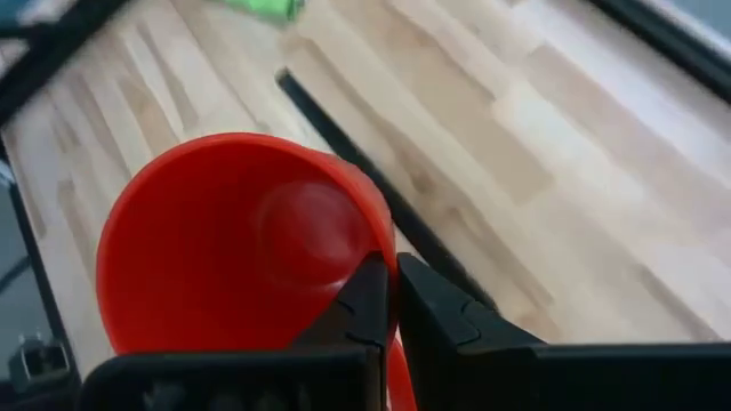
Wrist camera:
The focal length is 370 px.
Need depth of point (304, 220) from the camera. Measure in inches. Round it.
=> 7 in.
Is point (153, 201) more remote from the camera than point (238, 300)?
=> No.
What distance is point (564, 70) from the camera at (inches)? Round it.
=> 14 in.
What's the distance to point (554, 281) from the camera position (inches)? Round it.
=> 13 in.
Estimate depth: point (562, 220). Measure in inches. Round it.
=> 13 in.
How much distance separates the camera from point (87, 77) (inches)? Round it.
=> 23 in.
